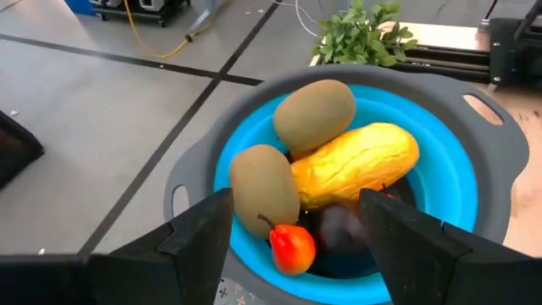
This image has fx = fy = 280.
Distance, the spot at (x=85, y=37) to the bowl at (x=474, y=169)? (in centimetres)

About 335.6 cm apart.

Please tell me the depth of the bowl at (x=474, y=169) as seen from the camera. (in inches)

Somewhere near 7.1 in.

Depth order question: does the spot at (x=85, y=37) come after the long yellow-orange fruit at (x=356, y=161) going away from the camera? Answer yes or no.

yes

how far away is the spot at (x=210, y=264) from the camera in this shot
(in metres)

Roughly 0.080 m.

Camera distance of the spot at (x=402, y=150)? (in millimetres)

Somewhere near 212 mm.

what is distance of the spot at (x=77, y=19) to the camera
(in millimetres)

2902 mm from the camera.

